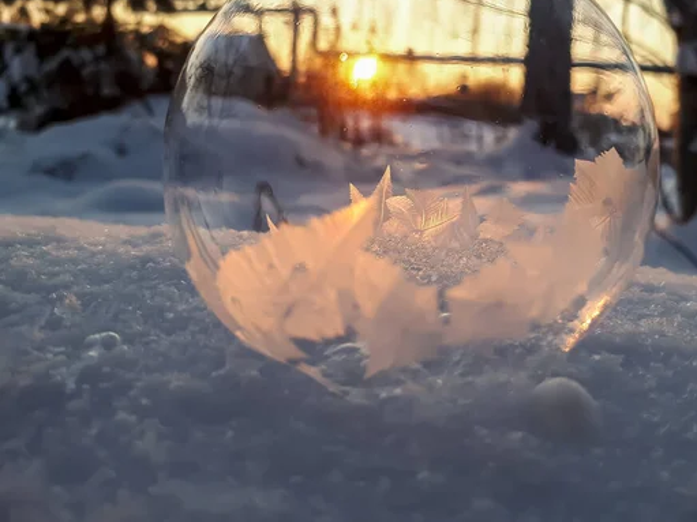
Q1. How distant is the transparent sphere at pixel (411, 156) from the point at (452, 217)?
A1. The distance is about 15 mm.

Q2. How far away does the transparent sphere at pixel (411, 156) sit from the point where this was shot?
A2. Roughly 225 mm.

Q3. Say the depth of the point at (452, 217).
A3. About 227 mm.

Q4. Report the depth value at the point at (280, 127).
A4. Maybe 230 mm.

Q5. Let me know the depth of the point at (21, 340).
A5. About 247 mm.

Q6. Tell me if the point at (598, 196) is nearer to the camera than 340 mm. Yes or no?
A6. Yes

